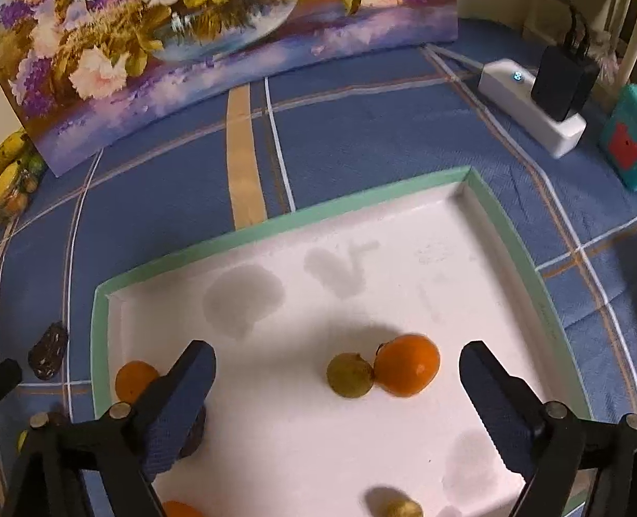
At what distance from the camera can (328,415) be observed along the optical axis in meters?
0.167

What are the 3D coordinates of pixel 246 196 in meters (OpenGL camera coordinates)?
(-0.057, 0.048, -0.240)

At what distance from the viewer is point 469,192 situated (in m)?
0.199

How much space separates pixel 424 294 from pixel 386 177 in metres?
0.093

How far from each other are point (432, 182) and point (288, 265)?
0.112 m

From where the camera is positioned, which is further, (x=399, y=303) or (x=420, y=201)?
(x=420, y=201)

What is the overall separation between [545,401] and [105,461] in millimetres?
212

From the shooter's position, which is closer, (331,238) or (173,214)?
(331,238)

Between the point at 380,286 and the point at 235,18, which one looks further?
the point at 235,18

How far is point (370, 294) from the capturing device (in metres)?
0.195

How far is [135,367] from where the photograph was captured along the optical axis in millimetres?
172

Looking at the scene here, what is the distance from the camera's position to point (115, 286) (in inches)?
8.07

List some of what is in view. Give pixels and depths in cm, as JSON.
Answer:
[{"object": "greenish fruit", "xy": [348, 375], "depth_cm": 15.4}, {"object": "small pale fruit", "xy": [402, 516], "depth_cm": 11.9}, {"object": "orange", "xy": [407, 365], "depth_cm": 14.3}, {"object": "power strip", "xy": [532, 111], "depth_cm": 21.7}, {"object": "white tray", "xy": [284, 223], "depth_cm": 20.2}]

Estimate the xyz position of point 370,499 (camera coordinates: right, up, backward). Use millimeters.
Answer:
(27, -137, -141)

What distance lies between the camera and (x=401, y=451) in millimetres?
151

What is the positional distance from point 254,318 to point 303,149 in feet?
0.464

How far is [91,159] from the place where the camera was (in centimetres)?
32.9

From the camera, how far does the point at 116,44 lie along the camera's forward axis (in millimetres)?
242
